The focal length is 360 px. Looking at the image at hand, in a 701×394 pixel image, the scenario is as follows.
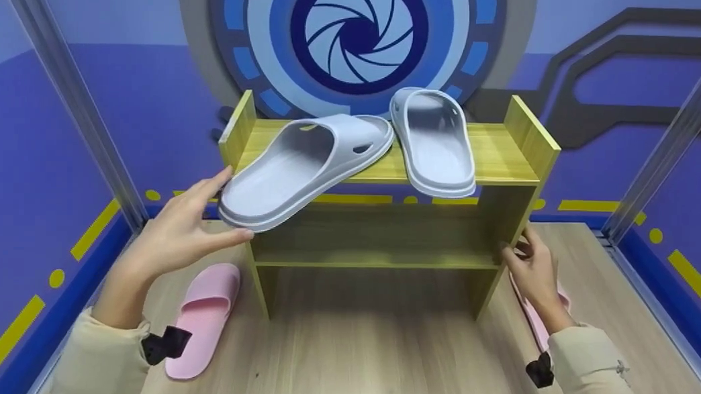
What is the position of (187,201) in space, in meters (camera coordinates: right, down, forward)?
(-0.158, 0.004, 0.344)

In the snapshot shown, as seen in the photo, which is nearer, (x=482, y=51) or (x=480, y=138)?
(x=480, y=138)

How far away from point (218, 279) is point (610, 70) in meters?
0.857

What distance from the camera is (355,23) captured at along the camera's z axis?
0.617 m

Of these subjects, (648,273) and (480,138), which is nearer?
(480,138)

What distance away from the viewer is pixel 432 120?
560mm

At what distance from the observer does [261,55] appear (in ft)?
2.155

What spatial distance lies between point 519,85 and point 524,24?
0.116m

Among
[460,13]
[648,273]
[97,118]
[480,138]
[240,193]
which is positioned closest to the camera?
[240,193]

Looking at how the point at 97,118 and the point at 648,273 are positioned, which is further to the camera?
the point at 648,273

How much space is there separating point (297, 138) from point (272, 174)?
3.01 inches

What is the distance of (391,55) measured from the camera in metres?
0.652

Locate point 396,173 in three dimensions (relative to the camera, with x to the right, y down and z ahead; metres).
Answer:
(0.060, -0.031, 0.469)

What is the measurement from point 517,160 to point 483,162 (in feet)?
0.157

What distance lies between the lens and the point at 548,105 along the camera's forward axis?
0.709m

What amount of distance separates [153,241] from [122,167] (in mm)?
596

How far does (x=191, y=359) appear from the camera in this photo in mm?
609

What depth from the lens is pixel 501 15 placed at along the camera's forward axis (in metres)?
0.602

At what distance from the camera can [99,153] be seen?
0.757 m

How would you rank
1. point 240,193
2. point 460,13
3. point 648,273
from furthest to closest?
point 648,273
point 460,13
point 240,193

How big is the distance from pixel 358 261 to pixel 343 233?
0.206ft

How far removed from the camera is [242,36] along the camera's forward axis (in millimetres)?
635

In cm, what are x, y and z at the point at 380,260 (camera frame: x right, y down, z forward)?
(4.9, 10.3, 57.8)
